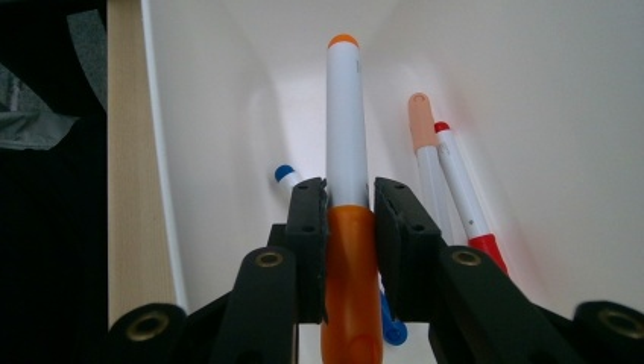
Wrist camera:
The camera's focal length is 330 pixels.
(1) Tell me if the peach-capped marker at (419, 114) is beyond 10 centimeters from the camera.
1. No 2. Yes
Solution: 2
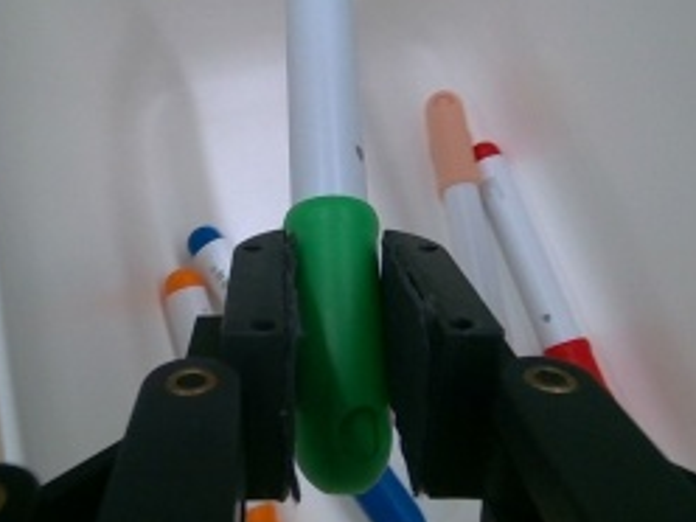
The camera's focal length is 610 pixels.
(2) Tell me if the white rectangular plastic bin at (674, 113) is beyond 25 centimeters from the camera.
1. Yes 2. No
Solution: 2
